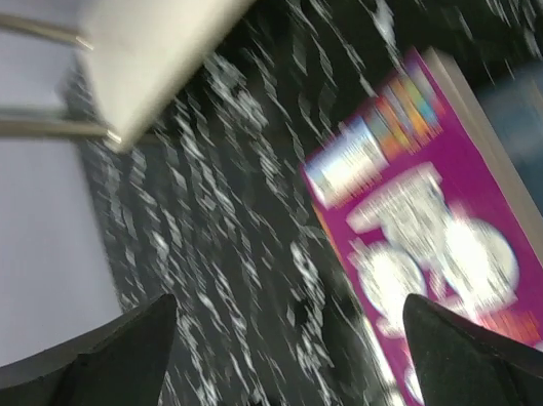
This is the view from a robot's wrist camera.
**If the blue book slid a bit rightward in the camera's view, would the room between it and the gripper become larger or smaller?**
Larger

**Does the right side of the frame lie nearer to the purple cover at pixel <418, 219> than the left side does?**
Yes

